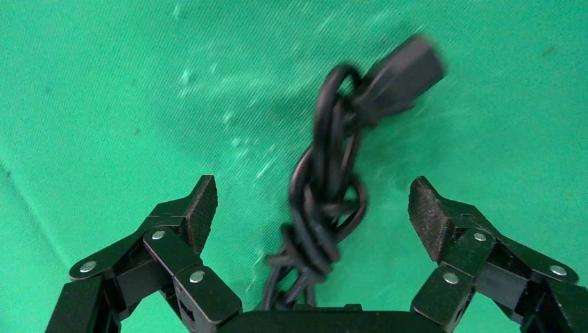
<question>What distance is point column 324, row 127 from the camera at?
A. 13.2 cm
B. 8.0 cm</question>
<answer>A.</answer>
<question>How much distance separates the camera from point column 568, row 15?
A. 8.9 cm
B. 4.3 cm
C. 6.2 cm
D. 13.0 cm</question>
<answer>D.</answer>
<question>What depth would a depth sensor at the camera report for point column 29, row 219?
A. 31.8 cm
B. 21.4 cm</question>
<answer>B.</answer>
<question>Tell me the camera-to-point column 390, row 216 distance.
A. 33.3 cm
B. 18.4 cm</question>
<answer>B.</answer>
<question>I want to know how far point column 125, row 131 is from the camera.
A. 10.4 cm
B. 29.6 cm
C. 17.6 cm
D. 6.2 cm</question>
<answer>C.</answer>
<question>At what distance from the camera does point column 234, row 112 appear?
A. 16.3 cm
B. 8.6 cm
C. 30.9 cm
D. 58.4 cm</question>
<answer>A.</answer>
